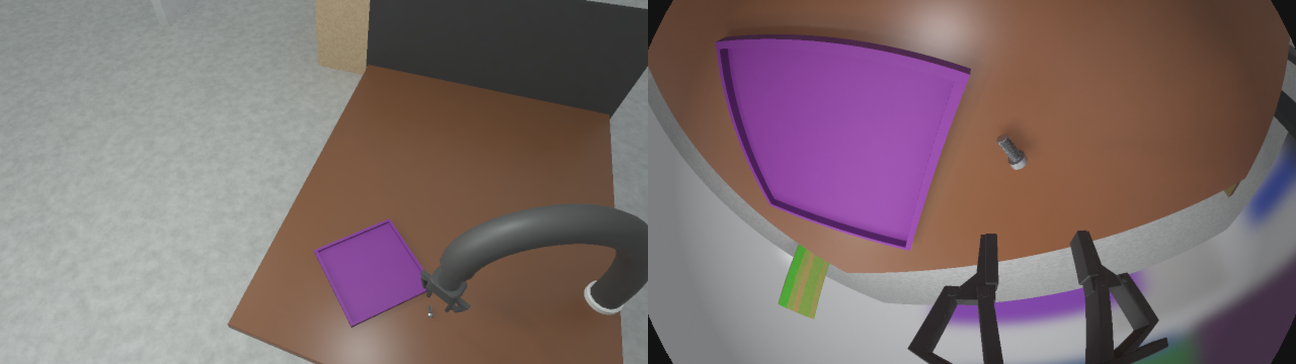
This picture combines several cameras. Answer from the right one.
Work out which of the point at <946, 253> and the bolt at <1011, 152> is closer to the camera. The bolt at <1011, 152>
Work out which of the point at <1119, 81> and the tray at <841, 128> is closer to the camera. The point at <1119, 81>
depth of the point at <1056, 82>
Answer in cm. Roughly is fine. ~13 cm
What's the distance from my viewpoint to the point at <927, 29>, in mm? ~110 mm
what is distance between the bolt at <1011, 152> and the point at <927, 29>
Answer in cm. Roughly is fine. ~11 cm
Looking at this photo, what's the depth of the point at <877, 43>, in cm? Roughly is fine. ~11 cm
